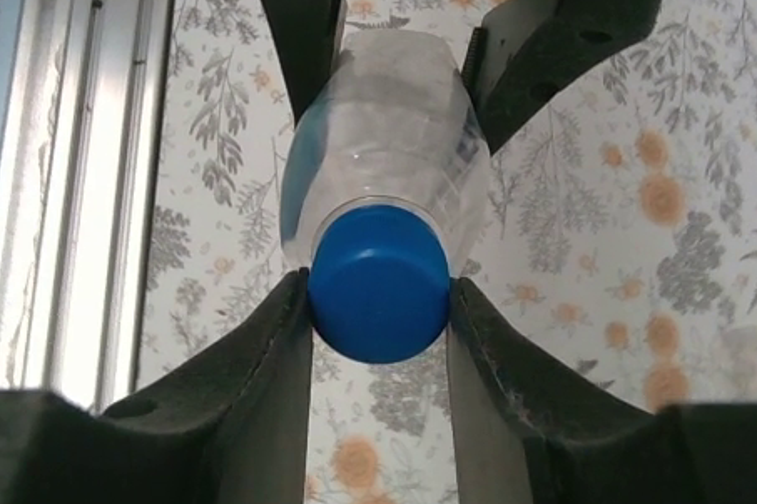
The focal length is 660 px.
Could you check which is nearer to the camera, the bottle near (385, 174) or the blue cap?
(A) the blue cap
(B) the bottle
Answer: (A)
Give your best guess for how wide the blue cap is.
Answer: 2.9 cm
